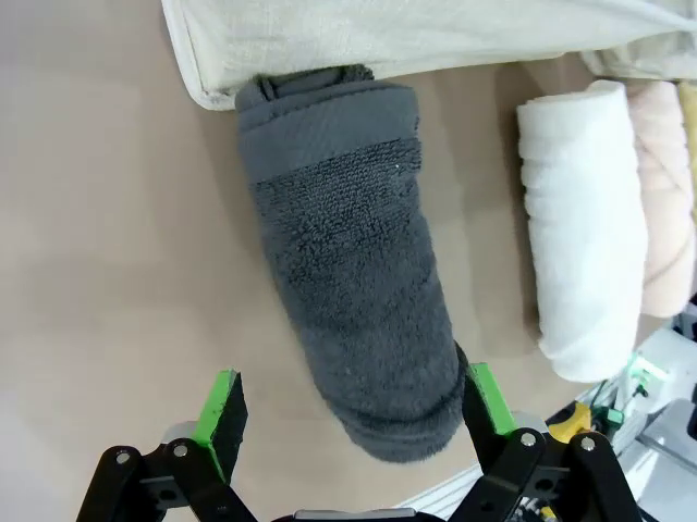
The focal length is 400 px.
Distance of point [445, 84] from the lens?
9.0 in

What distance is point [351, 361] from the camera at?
6.7 in

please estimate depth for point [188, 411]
8.4 in

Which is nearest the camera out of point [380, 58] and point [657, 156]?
Point [380, 58]

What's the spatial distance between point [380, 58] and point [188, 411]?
8.4 in

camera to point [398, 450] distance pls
7.3 in

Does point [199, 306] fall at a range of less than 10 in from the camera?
Yes

